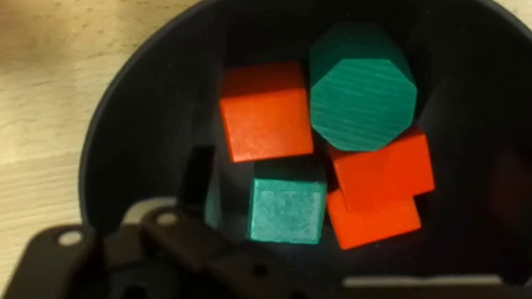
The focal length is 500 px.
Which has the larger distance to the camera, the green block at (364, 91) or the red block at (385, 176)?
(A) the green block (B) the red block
B
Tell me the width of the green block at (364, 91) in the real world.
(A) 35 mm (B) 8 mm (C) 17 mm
A
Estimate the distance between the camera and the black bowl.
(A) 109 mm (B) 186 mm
B
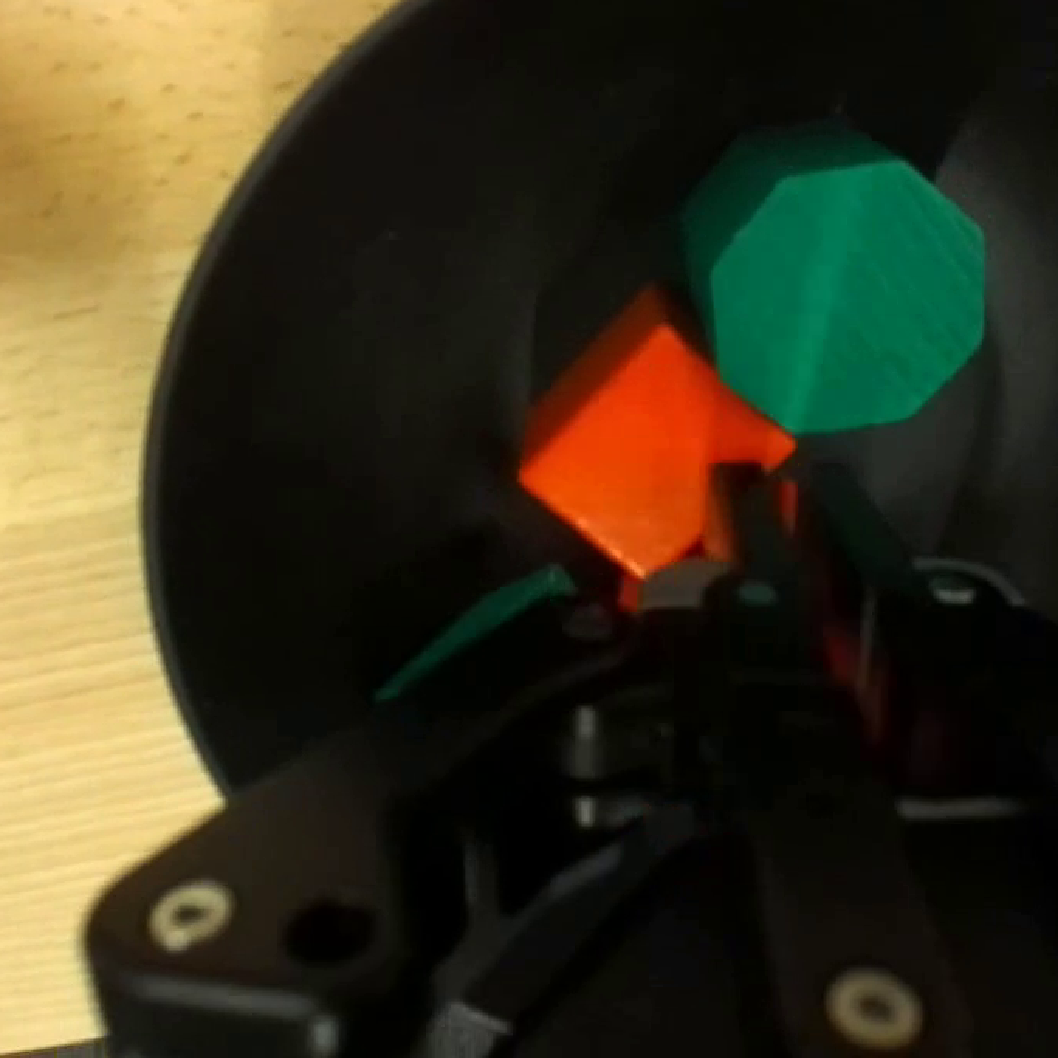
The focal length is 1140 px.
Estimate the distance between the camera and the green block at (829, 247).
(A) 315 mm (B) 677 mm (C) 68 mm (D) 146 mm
D
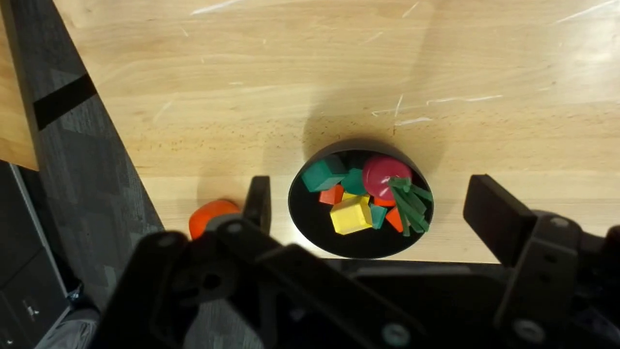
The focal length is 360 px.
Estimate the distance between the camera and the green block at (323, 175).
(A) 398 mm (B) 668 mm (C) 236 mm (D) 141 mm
A
